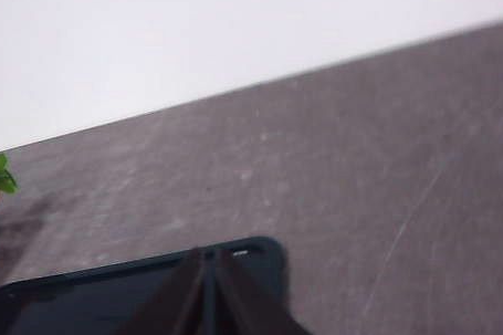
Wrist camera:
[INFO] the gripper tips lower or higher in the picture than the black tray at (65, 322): Higher.
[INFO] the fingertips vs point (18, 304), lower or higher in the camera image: Higher.
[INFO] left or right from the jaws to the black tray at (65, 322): Left.
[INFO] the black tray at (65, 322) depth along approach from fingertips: 8 in.
